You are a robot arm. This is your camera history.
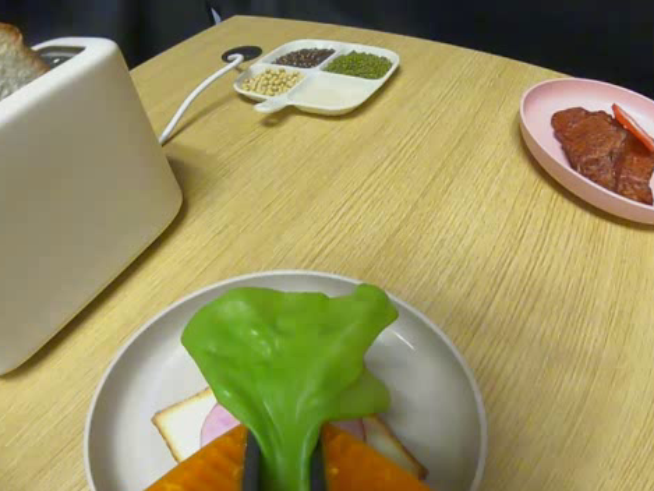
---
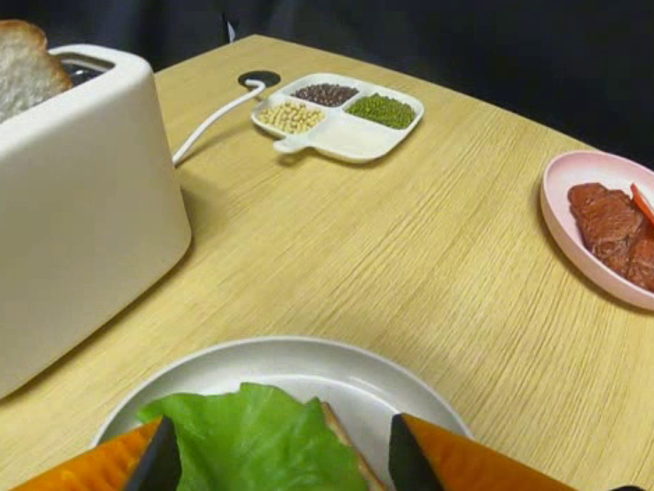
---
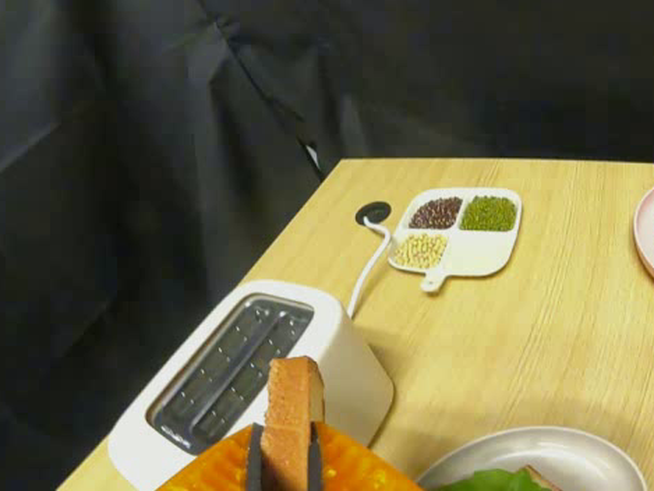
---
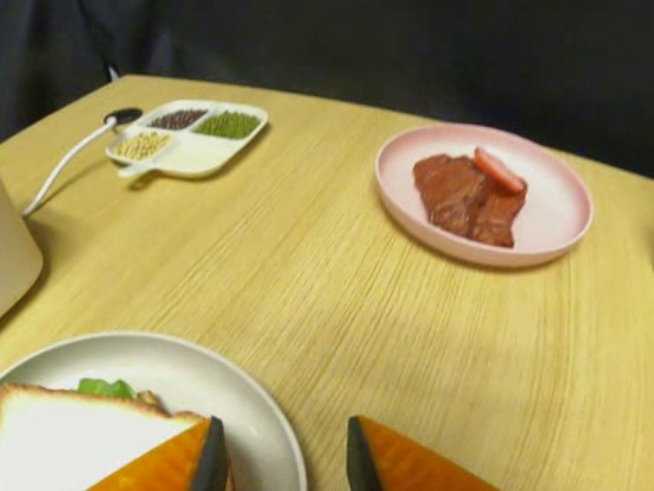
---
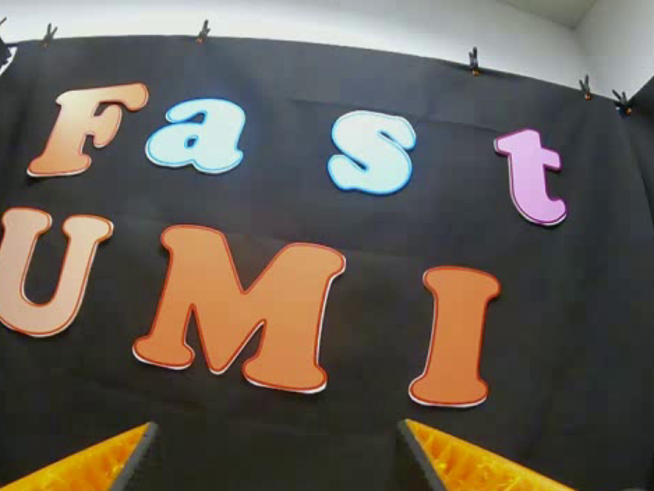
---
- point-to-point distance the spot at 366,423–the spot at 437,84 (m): 1.00
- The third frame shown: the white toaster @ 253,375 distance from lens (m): 0.28
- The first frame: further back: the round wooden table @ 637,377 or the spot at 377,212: spot at 377,212
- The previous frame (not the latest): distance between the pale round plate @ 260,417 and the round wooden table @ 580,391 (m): 0.20
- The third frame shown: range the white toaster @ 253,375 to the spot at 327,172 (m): 0.86
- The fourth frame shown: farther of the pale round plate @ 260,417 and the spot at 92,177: spot at 92,177
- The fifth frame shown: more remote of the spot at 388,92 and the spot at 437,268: spot at 388,92
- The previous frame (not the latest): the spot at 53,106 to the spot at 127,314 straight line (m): 0.82
